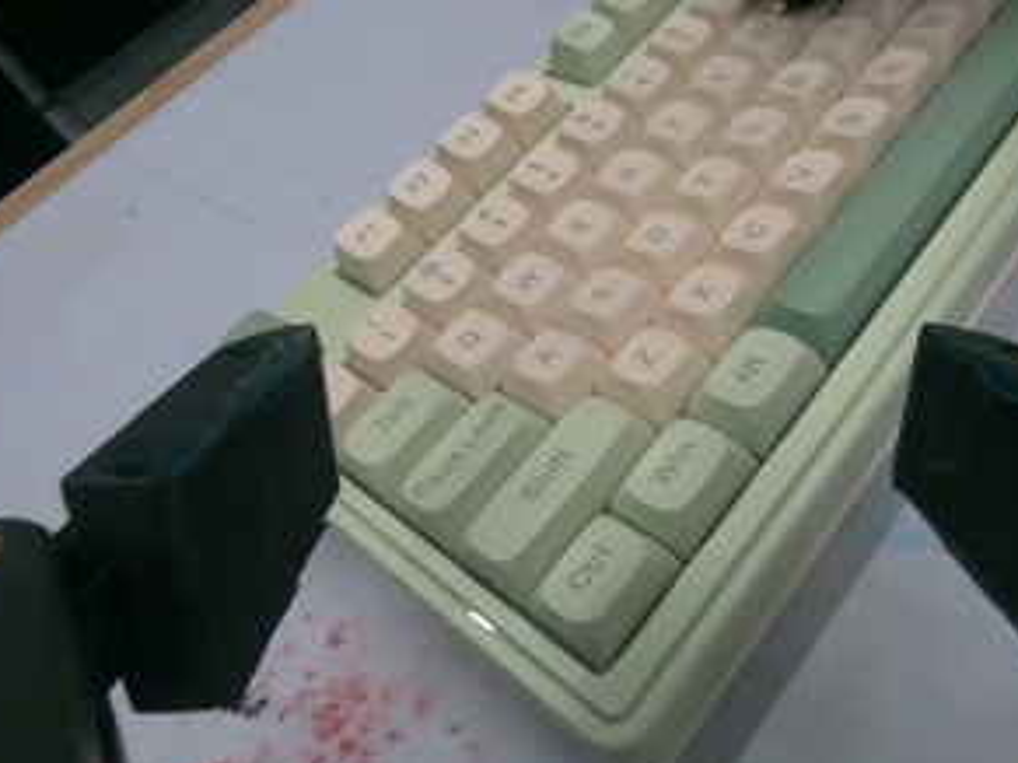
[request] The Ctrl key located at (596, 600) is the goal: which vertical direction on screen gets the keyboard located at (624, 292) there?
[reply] down
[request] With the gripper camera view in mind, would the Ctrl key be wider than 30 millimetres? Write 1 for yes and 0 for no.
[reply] 0
